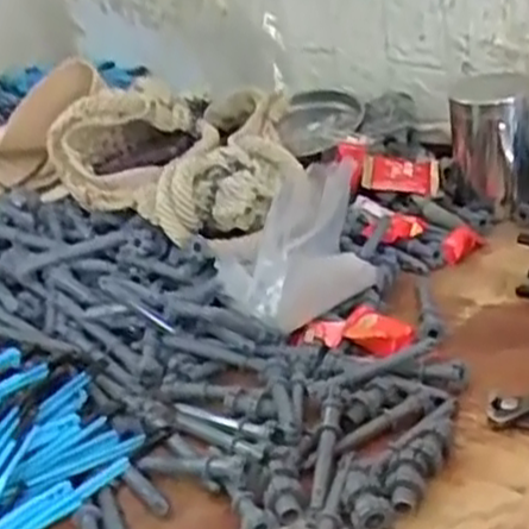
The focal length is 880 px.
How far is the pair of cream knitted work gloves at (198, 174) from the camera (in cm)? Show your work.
Opposite edges: (46, 145), (301, 168)
Physical size ≈ 22.2 cm
Size in pixels = √((301 − 46)² + (168 − 145)²) = 256 px
Depth = focal length × physical size ÷ size in pixels = 880 × 22.2 ÷ 256 = 76.3 cm
